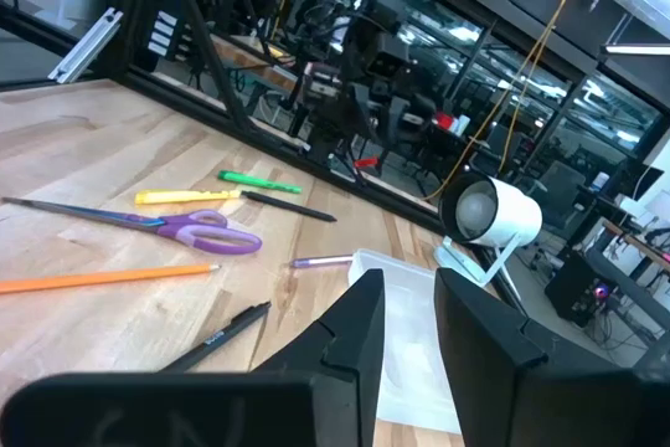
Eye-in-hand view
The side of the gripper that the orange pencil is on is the left.
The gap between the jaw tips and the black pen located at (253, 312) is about 26.5 centimeters.
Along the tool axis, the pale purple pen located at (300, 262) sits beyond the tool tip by 31.3 centimeters.
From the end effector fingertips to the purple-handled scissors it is 34.8 centimeters.
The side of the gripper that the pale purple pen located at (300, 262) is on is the left.
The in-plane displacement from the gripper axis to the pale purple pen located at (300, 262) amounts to 10.2 centimeters to the left and 14.6 centimeters down.
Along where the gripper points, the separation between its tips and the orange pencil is 17.2 centimeters.
